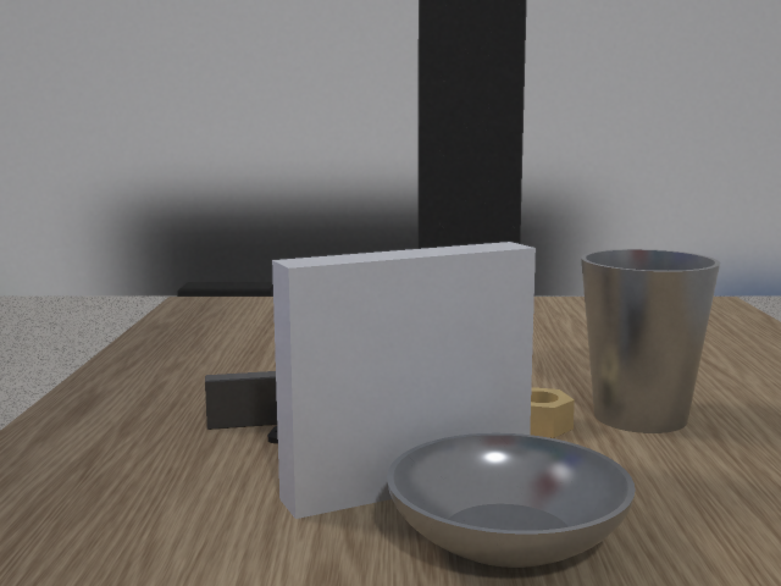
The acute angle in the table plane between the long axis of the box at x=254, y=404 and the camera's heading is 79 deg.
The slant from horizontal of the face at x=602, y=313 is 83 deg.
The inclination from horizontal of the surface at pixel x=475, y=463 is 52 deg.
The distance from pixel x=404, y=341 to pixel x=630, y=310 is 167 millimetres.
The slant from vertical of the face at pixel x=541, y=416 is 0 deg.
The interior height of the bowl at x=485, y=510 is 28 millimetres.
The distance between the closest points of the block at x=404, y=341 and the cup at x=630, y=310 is 77 millimetres.
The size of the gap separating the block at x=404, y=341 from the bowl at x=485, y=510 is 10 millimetres.
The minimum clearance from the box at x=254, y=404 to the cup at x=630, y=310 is 189 millimetres.
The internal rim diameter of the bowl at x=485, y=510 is 110 millimetres.
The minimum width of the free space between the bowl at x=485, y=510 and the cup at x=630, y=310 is 116 millimetres.
